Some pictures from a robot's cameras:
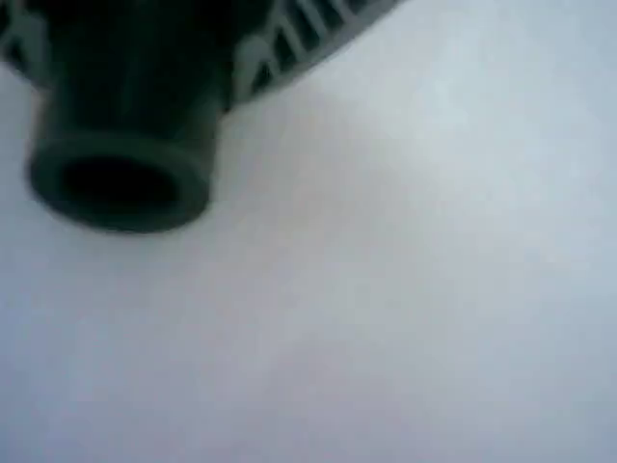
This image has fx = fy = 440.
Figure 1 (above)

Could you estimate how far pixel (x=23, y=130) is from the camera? 13.0 cm
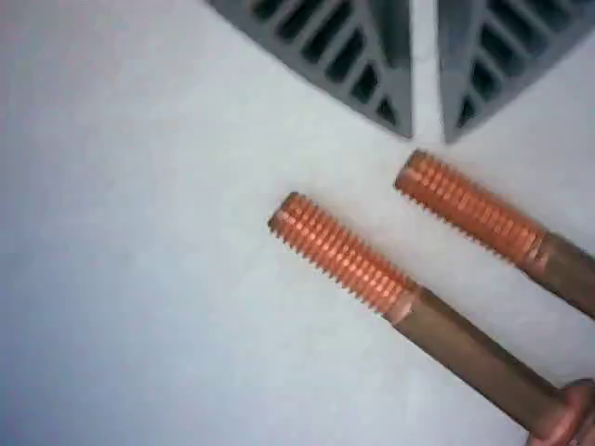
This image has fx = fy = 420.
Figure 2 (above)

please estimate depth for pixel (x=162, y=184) 17.3 cm
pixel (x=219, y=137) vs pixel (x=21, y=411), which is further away pixel (x=219, y=137)
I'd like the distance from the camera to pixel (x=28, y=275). 15.9 cm
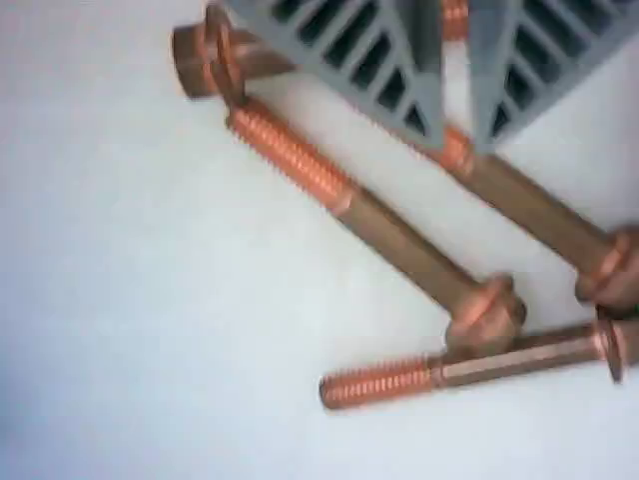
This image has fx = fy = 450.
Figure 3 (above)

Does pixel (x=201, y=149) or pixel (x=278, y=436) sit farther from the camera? pixel (x=201, y=149)
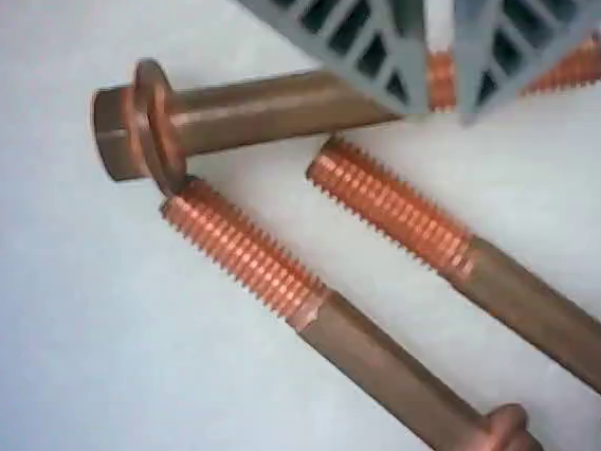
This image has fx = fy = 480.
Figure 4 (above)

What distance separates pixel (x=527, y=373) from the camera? 16.8 cm
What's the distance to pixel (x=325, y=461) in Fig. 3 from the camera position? 17.8 cm
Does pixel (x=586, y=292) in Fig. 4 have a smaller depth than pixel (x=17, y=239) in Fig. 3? yes
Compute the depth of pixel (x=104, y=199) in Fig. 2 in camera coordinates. 16.9 cm
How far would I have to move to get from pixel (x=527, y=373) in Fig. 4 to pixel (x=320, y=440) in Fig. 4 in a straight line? 7.4 cm
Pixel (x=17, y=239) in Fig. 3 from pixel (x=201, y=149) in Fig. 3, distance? 9.2 cm
